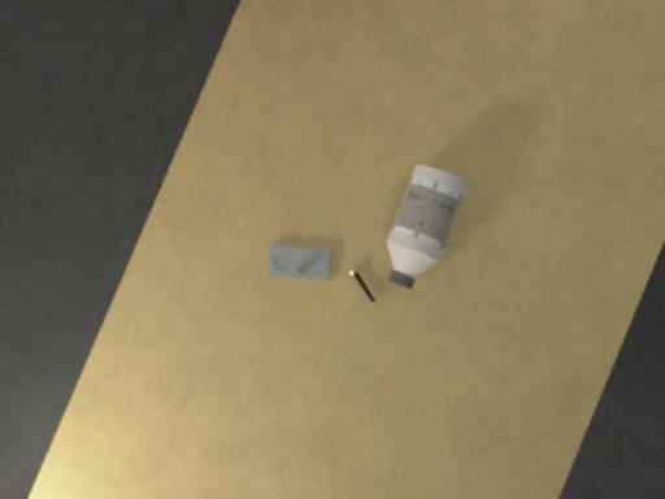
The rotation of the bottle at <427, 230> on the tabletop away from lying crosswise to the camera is 69 deg.
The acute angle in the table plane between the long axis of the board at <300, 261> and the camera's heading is 87 deg.
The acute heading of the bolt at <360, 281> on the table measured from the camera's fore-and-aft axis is 35 deg.
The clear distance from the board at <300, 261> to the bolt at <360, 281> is 1 in.
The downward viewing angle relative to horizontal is 88 deg.
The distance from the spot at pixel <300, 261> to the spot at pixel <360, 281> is 3 in.
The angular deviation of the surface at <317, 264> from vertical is 90 deg.
